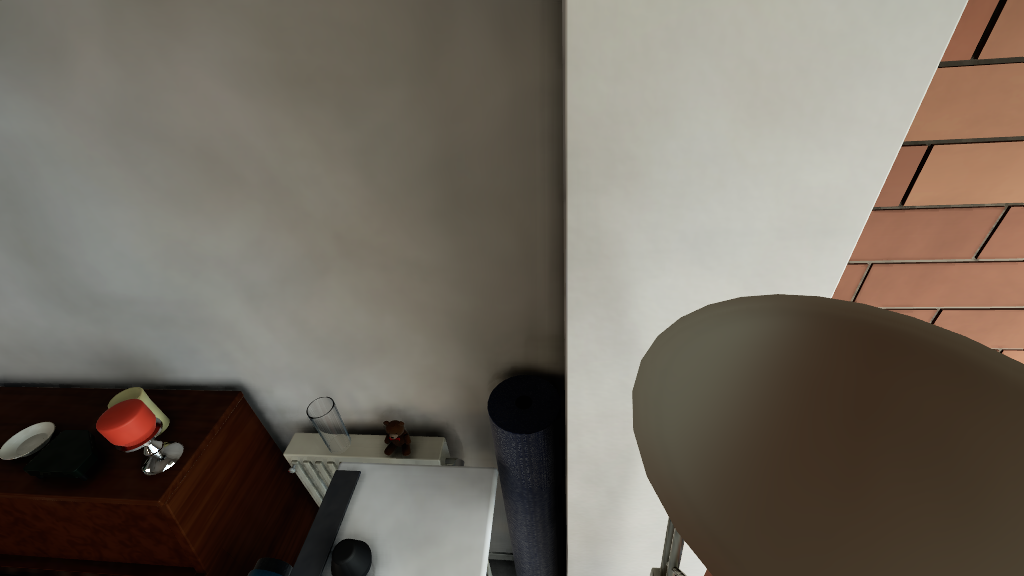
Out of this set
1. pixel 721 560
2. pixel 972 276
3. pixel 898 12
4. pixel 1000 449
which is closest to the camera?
pixel 721 560

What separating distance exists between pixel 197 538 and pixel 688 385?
130.5 cm

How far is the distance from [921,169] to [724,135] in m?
0.322

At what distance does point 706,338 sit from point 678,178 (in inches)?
7.28

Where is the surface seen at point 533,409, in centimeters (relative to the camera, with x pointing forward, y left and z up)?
(97.9, -4.9, -27.6)

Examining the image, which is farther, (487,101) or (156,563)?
(156,563)

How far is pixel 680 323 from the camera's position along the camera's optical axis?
315 mm

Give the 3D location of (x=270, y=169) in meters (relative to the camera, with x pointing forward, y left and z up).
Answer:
(0.814, 0.456, 0.224)

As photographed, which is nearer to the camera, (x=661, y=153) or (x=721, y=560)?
(x=721, y=560)

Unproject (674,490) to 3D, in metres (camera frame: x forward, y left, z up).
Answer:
(0.220, -0.083, -0.103)

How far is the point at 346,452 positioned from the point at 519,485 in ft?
1.670

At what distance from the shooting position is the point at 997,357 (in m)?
0.268

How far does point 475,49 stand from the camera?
0.664 m

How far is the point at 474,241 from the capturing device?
0.871m

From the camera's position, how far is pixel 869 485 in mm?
216

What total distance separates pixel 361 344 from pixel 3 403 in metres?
1.104

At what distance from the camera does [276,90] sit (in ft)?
2.382

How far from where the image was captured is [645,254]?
0.475 m

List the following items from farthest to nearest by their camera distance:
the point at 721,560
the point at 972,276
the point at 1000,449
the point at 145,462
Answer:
1. the point at 145,462
2. the point at 972,276
3. the point at 1000,449
4. the point at 721,560

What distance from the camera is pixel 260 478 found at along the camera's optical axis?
4.203 feet

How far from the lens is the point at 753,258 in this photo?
18.37 inches

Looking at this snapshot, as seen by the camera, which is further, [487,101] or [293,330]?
[293,330]

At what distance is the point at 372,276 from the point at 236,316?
0.398 m
